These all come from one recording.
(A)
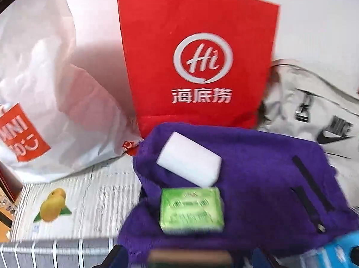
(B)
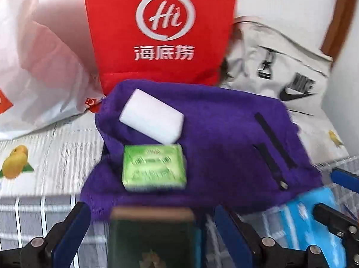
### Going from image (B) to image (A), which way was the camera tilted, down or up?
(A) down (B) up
B

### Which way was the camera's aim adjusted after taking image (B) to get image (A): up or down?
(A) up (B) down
A

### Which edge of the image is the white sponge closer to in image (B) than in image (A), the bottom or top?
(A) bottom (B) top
B

